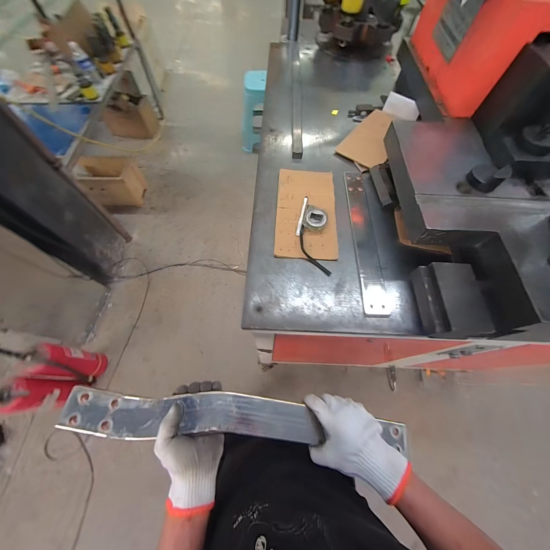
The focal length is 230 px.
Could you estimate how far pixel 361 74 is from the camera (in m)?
1.200

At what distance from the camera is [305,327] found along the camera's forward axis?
1.744ft

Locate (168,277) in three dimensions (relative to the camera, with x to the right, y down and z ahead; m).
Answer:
(-0.720, 0.018, 1.562)

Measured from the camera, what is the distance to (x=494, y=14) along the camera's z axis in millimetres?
564

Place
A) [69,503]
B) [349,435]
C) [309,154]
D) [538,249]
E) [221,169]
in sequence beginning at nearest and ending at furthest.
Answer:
[349,435] < [538,249] < [309,154] < [69,503] < [221,169]

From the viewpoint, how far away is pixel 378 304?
0.555 metres

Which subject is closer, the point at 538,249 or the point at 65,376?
the point at 538,249

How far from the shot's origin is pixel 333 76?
1221 mm

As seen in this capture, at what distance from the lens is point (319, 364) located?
1.346 meters

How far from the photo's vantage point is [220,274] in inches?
62.33

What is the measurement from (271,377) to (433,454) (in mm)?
912

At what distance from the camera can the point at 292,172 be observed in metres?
0.754

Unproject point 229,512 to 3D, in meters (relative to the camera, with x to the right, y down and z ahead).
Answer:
(-0.065, 0.343, 0.335)

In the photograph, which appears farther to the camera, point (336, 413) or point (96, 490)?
point (96, 490)

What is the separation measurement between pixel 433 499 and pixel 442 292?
356 mm

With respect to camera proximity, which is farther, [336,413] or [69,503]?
[69,503]

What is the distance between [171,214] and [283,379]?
1.405m

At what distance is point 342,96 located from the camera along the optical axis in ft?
3.354

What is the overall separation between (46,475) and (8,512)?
0.172 m

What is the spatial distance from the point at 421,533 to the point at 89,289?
1746mm

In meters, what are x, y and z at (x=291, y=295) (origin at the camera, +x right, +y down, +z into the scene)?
(0.041, 0.049, 0.565)

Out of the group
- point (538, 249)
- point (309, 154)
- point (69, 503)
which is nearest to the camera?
point (538, 249)

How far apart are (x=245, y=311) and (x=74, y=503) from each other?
4.472 ft
